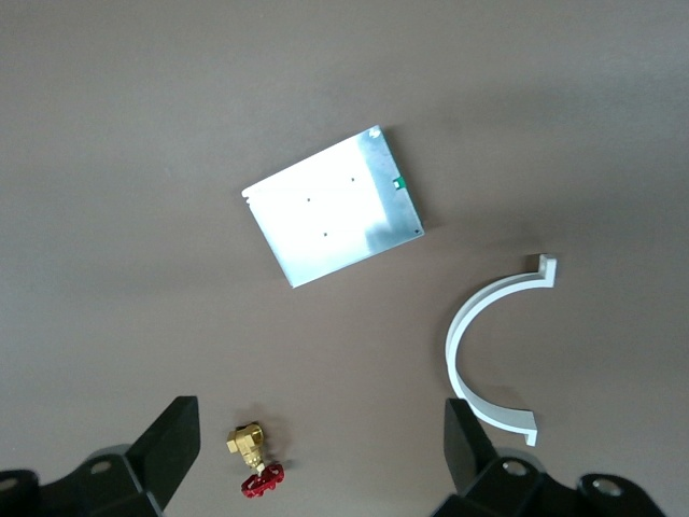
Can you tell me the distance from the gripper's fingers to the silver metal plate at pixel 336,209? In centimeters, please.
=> 21.9 cm
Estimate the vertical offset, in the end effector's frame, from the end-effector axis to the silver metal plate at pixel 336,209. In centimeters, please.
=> 9.1 cm up
